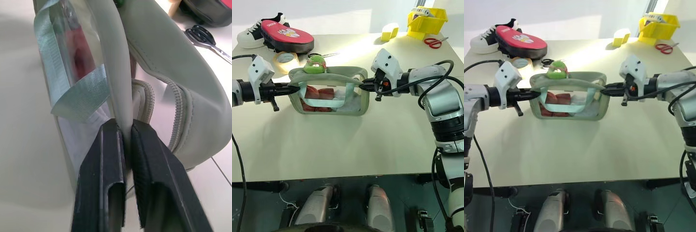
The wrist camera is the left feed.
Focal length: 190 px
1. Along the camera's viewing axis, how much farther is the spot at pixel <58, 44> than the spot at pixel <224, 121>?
Roughly 78 millimetres farther from the camera.
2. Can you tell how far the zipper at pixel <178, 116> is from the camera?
It's 94 millimetres away.
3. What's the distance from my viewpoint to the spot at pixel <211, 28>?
It's roughly 454 millimetres from the lens.
